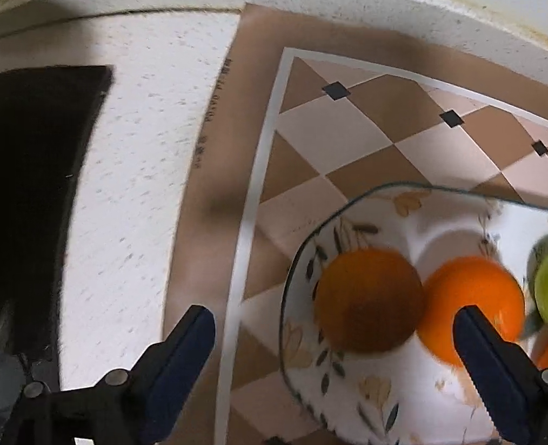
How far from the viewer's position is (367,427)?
164mm

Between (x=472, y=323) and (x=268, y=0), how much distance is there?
236 mm

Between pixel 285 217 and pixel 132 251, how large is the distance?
0.104 meters

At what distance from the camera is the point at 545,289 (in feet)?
0.495

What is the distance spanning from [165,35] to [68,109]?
96mm

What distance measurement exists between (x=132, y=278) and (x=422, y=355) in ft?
0.628

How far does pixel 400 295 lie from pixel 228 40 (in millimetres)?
205

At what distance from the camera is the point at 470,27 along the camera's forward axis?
0.173 meters

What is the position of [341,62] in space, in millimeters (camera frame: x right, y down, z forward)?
(43, -111, 208)

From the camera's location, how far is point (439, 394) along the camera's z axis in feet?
0.570

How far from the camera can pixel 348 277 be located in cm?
14.1

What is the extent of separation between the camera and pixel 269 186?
203mm

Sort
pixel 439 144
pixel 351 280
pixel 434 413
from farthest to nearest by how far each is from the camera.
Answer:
pixel 439 144 → pixel 434 413 → pixel 351 280

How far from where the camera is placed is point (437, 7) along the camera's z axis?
6.57 inches

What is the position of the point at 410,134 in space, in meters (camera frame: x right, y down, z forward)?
(0.088, -0.058, 0.200)

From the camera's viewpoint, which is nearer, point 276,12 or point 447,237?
point 447,237

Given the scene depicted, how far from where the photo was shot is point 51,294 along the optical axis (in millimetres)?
205

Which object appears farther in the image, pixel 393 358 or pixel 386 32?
pixel 386 32

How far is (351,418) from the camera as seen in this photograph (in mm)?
166

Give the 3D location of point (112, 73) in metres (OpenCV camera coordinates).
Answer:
(-0.132, -0.114, 0.221)

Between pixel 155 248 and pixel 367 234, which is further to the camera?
pixel 155 248

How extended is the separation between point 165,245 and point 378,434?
0.174m

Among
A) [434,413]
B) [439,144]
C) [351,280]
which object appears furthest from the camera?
[439,144]
